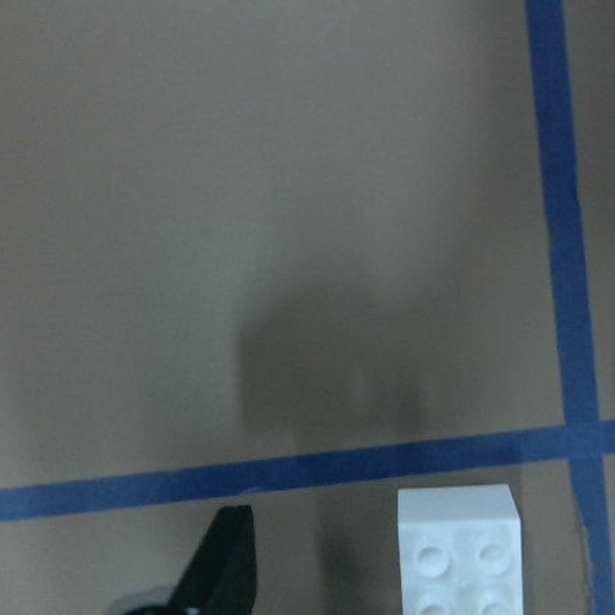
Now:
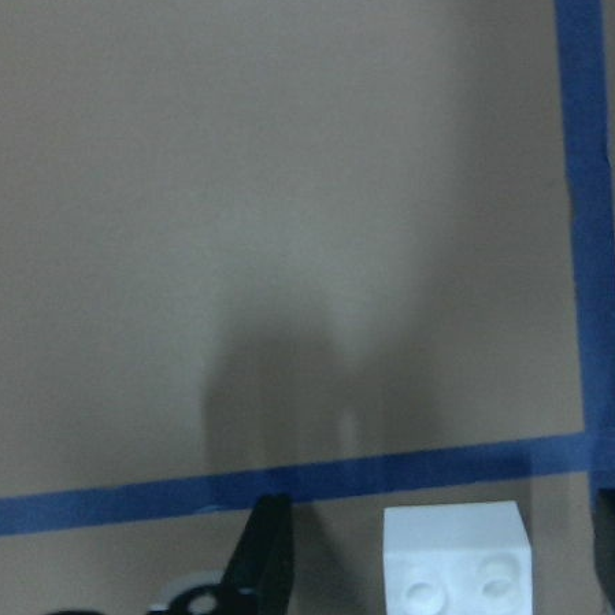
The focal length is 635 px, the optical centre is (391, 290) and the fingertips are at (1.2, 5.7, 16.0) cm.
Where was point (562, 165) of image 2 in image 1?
[541, 205]
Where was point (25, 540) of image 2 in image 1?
[95, 517]
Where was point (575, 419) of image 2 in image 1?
[557, 414]
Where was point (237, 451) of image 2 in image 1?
[273, 440]
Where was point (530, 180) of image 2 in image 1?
[516, 217]
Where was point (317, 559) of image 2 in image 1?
[342, 532]
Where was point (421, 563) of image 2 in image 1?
[429, 533]
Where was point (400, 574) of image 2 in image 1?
[412, 542]
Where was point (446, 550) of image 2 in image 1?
[450, 523]
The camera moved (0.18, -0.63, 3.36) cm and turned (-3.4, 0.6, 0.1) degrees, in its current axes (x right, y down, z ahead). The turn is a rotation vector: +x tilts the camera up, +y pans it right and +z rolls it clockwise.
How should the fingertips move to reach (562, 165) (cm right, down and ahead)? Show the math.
Same point in image 1: (541, 205)
Lens distortion: small
With the camera's turn undone = (541, 205) rotated by (3.4, -0.6, -0.1) degrees = (535, 166)
Parallax in x = 535 - 562 = -27 px
Pixels from centre = 535 - 391 = 144 px
Depth = (focal length × move right - pixels from centre × move ahead) / parallax = (635 × 0.18 - 144 × 3.36) / (-27) = (114.3 - 483.84) / (-27) = -369.54 / (-27) = 13.7 cm
Right of the camera = (x - centre x) × depth / focal length = (562 - 391) × 13.7 / 635 = 3.7 cm
Down from the camera = (y - centre y) × depth / focal length = (165 - 290) × 13.7 / 635 = -2.7 cm
From the fingertips = (right, down, depth) - fingertips = (3.7, -2.7, 13.7) - (1.2, 5.7, 16.0) = (2.5, -8.4, -2.3) cm
Would the fingertips close on that exact spot? no
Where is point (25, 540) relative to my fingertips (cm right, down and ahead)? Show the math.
Same point in image 1: (95, 517)
Lens distortion: small
With the camera's turn undone = (95, 517) rotated by (3.4, -0.6, -0.1) degrees = (93, 477)
Parallax in x = 93 - 25 = 68 px
Pixels from centre = 93 - 391 = -298 px
Depth = (focal length × move right - pixels from centre × move ahead) / parallax = (635 × 0.18 - (-298) × 3.36) / 68 = (114.3 - (-1001.28)) / 68 = 1115.58 / 68 = 16.4 cm
Right of the camera = (x - centre x) × depth / focal length = (25 - 391) × 16.4 / 635 = -9.5 cm
Down from the camera = (y - centre y) × depth / focal length = (540 - 290) × 16.4 / 635 = 6.5 cm
From the fingertips = (right, down, depth) - fingertips = (-9.5, 6.5, 16.4) - (1.2, 5.7, 16.0) = (-10.7, 0.8, 0.4) cm
Would the fingertips close on that exact spot? no
